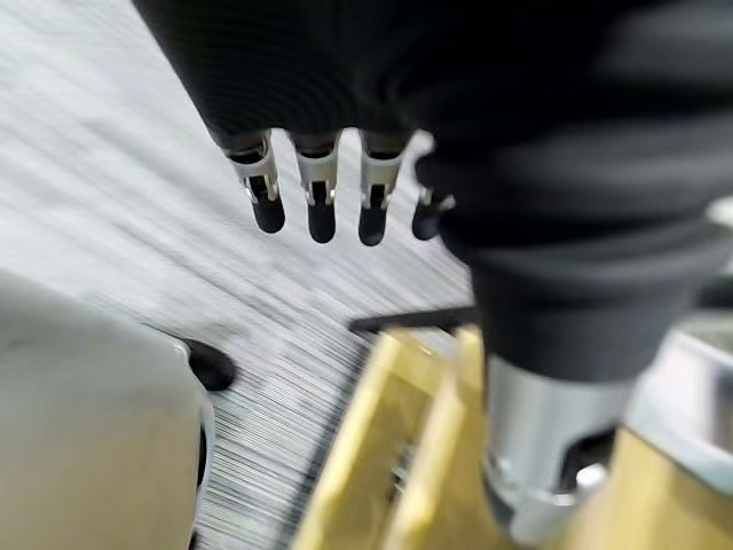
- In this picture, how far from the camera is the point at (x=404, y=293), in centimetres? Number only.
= 75.7
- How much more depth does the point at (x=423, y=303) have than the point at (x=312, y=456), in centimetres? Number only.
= 14.5
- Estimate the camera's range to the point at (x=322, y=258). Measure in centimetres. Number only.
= 67.9
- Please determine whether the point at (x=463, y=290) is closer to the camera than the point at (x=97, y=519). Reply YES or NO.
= NO
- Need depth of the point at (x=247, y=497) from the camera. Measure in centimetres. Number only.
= 57.7
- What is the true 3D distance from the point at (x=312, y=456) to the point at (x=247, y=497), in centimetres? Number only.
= 11.6
